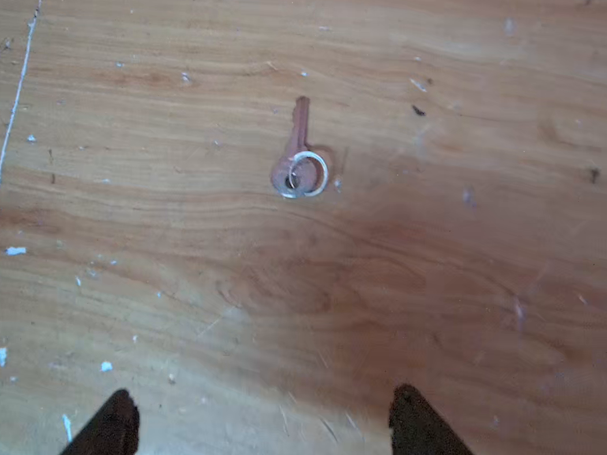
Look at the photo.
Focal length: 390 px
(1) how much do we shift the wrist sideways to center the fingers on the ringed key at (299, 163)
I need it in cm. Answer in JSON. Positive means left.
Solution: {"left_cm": -1.7}
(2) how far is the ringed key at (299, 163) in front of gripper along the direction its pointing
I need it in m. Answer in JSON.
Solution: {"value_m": 0.095}
